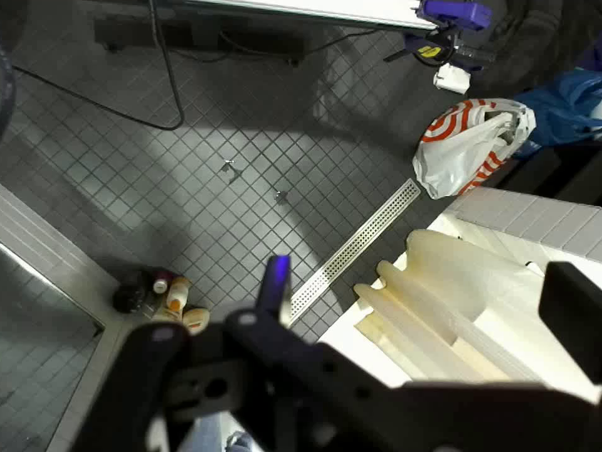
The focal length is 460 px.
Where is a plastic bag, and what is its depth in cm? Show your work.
Position in the image: (473, 137)
Endpoints: (421, 184), (514, 101)
Apparent span = √((514 − 421)² + (184 − 101)²) = 125 px
Physical span ≈ 37.8 cm
Depth = focal length × physical span ÷ apparent span = 460 × 37.8 ÷ 125 = 139.1 cm
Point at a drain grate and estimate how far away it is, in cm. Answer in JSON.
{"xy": [392, 208], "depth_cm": 159.2}
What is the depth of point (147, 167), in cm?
140.1
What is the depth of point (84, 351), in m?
1.168
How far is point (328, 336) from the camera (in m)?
1.606
